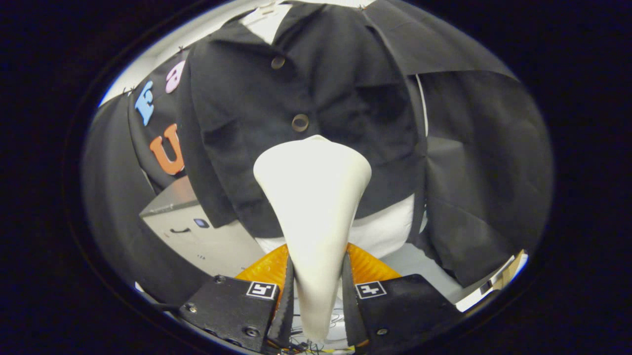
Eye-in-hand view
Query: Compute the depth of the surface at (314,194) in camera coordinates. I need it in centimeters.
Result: 12.2 centimeters
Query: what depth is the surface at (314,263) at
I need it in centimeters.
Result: 10.1 centimeters
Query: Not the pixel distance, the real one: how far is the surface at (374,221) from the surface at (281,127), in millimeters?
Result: 240 millimeters
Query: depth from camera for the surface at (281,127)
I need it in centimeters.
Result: 21.0 centimeters
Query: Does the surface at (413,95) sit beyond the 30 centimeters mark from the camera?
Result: yep
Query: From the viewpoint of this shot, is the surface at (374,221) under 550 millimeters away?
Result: yep
